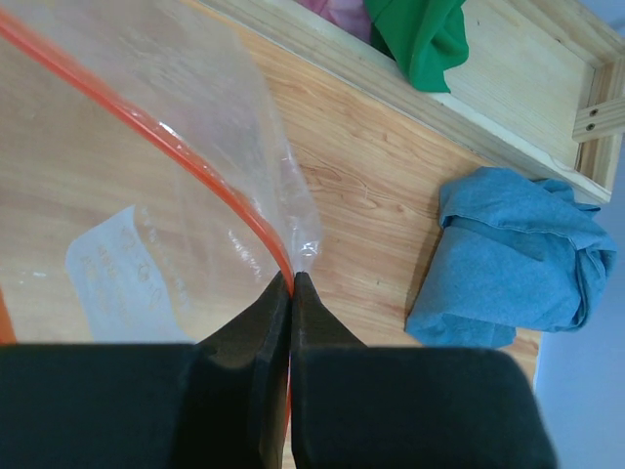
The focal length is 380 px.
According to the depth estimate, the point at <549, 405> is 51 centimeters from the camera.
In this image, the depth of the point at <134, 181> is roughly 33 centimeters.
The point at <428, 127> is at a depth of 45 centimeters.
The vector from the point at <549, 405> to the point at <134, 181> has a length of 59 centimeters.
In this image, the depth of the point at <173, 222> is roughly 35 centimeters.
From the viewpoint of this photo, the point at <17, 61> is 31 centimeters away.
